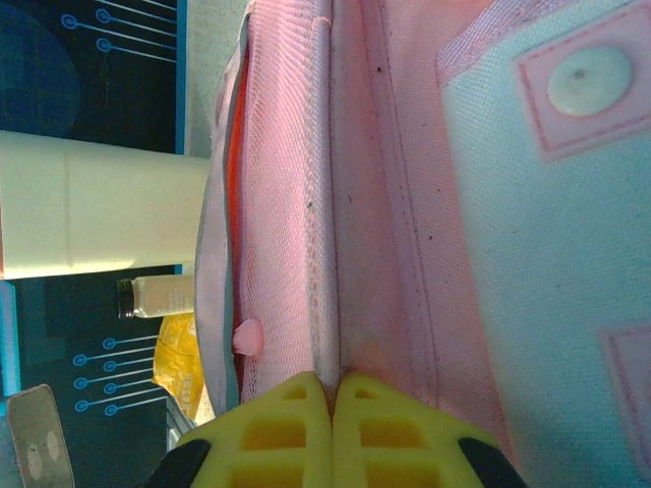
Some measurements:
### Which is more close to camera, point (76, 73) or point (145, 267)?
Point (145, 267), it seems.

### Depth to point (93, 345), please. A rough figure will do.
Point (93, 345) sits about 59 cm away.

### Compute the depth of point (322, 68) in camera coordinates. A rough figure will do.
The depth is 10 cm.

